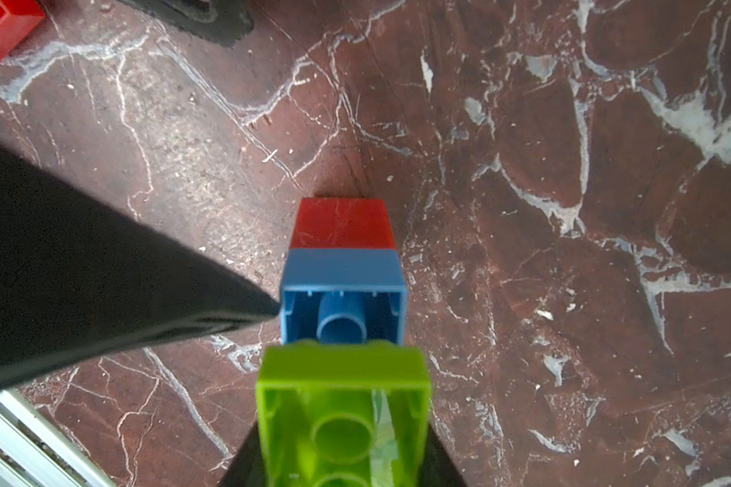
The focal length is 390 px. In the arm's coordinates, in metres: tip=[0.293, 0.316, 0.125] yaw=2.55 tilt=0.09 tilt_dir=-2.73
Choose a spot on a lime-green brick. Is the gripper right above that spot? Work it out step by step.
Lime-green brick: at (342, 451)
Where the gripper would land: (341, 438)
Gap right in the picture ≈ 0.000 m
Gap up in the picture ≈ 0.013 m (measured in the arm's xy plane; from this camera angle, the point appears below the landing spot)
Picture right, in the arm's axes = (cos(yaw), sin(yaw)) = (cos(2.55), sin(2.55)) = (-0.830, 0.558)
Picture up, in the arm's axes = (-sin(yaw), cos(yaw)) = (-0.558, -0.830)
Move = gap right × picture right + gap up × picture up = 0.000 × (-0.830, 0.558) + 0.013 × (-0.558, -0.830) = (-0.007, -0.011) m
Target = tip + move = (0.293, 0.316) + (-0.007, -0.011) = (0.286, 0.305) m
Length of the move = √((-0.007)² + (-0.011)²) = 0.013 m
Lined up (within 0.02 m)? 0.013 < 0.02, so yes
